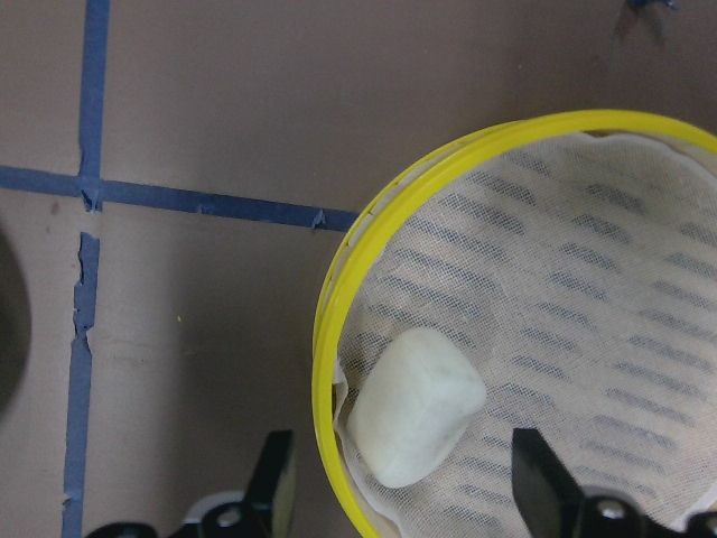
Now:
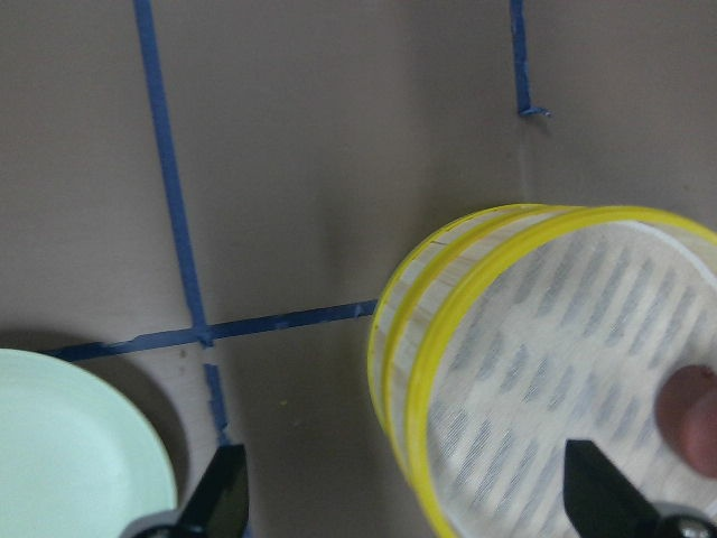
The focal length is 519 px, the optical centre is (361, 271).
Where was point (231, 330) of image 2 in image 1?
[131, 194]
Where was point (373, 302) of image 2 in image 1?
[346, 214]
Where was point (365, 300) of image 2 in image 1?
[333, 209]
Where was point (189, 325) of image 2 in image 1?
[75, 171]
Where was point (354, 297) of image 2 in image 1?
[319, 200]
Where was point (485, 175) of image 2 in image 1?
[553, 79]
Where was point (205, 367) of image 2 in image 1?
[82, 236]
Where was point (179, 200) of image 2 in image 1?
out of view
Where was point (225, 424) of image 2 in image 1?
[90, 325]
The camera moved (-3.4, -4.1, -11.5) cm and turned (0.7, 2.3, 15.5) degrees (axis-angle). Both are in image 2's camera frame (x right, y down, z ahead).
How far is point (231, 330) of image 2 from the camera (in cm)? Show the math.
Same point in image 1: (131, 194)
Lens distortion: small
Corrected for the turn = (131, 194) rotated by (-0.7, -2.3, -15.5) degrees = (94, 267)
Shift in x = 94 − 231 = -137 px
Pixels from centre = 94 − 361 = -267 px
Depth = (focal length × move right − pixels from centre × move ahead) ÷ shift = (519 × (-3.4) − (-267) × (-11.5)) ÷ (-137) = (-1764.6 − 3070.5) ÷ (-137) = -4835.1 ÷ (-137) = 35.3 cm
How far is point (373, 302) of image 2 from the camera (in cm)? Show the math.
Same point in image 1: (346, 214)
Lens distortion: small
Corrected for the turn = (346, 214) rotated by (-0.7, -2.3, -15.5) degrees = (312, 229)
Shift in y = 229 − 302 = -73 px
Pixels from centre = 229 − 271 = -42 px
Depth = (focal length × move down − pixels from centre × move ahead) ÷ shift = (519 × (-4.1) − (-42) × (-11.5)) ÷ (-73) = (-2127.9 − 483) ÷ (-73) = -2610.9 ÷ (-73) = 35.8 cm
